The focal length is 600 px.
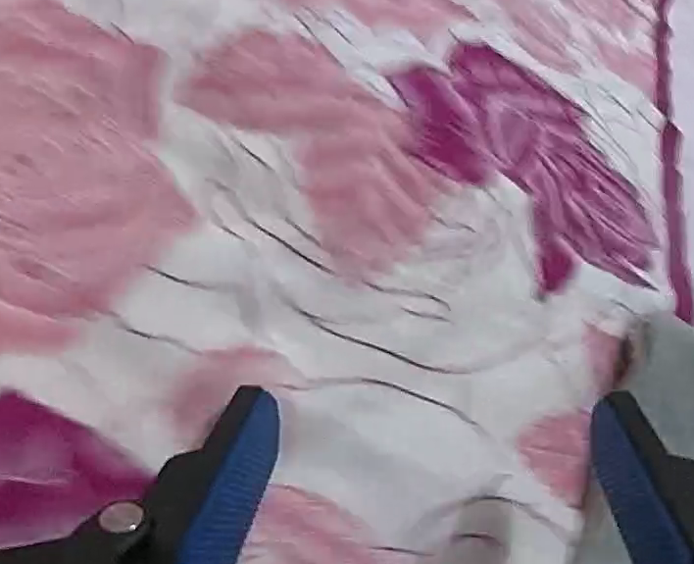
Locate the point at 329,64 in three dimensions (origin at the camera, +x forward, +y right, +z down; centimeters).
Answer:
(19.4, -0.7, -7.3)

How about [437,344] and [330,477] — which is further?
[437,344]

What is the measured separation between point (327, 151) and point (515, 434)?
0.10m

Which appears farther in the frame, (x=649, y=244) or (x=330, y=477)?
(x=649, y=244)

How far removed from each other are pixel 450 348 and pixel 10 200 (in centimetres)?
11.9

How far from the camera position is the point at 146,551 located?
0.246ft

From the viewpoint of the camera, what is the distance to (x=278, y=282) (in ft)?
0.49

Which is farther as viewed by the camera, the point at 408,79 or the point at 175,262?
the point at 408,79

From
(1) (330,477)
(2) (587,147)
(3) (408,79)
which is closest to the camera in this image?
(1) (330,477)

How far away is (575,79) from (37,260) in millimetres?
260

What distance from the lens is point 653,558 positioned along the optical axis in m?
0.08

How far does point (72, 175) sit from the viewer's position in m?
0.14

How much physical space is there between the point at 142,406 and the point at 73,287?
3.1 cm

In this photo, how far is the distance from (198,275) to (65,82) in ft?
0.22

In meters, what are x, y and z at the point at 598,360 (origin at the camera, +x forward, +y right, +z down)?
(0.180, 0.080, 0.026)

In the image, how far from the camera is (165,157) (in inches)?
6.03

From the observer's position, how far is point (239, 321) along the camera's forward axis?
141 millimetres

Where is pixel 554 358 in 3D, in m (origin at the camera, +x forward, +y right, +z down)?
(0.173, 0.062, 0.024)

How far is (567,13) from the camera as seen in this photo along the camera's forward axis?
323 millimetres

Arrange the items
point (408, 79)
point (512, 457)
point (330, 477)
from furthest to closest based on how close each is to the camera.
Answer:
point (408, 79) > point (512, 457) > point (330, 477)

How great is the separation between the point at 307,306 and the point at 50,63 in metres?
0.10

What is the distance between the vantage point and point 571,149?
237mm

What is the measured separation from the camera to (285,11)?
0.20 metres
